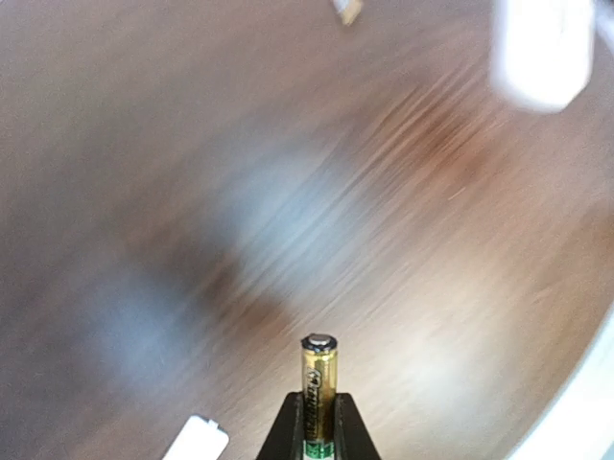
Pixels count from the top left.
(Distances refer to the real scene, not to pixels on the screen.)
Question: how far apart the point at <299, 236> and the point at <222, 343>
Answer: Somewhere around 79 millimetres.

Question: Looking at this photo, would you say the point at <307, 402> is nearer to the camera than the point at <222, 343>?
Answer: yes

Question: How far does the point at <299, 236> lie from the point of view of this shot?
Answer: Roughly 190 millimetres.

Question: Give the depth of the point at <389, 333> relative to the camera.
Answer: I'd say 189 millimetres.

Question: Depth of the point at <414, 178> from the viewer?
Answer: 202 millimetres.

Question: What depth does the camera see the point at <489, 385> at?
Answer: Estimated at 192 millimetres.

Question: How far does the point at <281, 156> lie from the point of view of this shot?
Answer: 194 millimetres.

